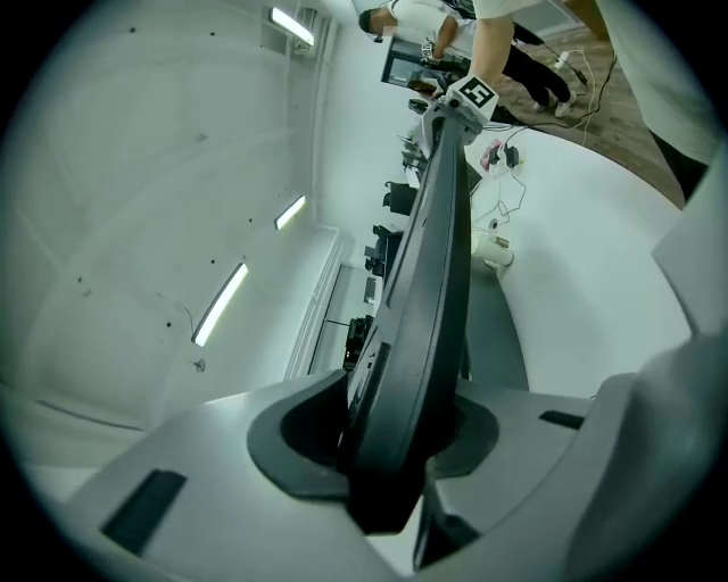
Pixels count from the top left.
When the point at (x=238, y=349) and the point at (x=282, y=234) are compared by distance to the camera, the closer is the point at (x=238, y=349).
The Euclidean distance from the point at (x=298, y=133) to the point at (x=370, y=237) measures 3.24 m.
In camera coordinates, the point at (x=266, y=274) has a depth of 3.48 m.
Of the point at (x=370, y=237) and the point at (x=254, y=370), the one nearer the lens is the point at (x=254, y=370).
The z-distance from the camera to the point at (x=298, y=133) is 2.96 m.
